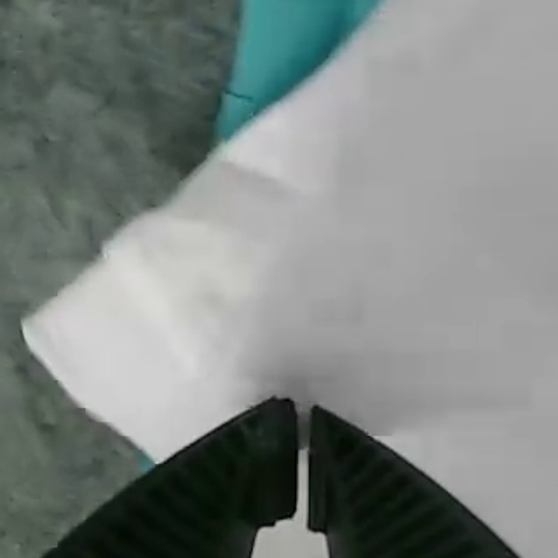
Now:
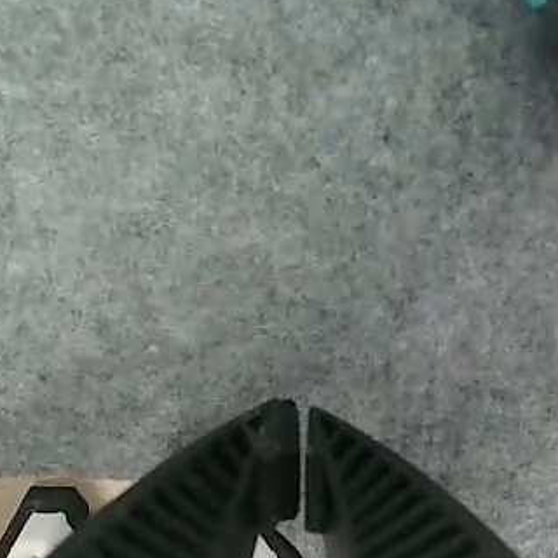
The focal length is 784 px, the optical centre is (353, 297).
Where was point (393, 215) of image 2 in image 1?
out of view
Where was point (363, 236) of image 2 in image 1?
out of view
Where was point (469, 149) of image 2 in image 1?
out of view
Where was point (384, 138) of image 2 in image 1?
out of view
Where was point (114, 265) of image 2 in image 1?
out of view
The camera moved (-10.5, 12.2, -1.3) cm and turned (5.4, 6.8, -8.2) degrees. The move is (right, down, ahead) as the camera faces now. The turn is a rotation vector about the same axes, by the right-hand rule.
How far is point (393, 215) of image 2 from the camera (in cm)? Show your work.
Match in image 1: out of view, so can't triangulate
Estimated depth ≈ 21.3 cm
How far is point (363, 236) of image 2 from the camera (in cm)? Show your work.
Match in image 1: out of view, so can't triangulate
Estimated depth ≈ 21.5 cm
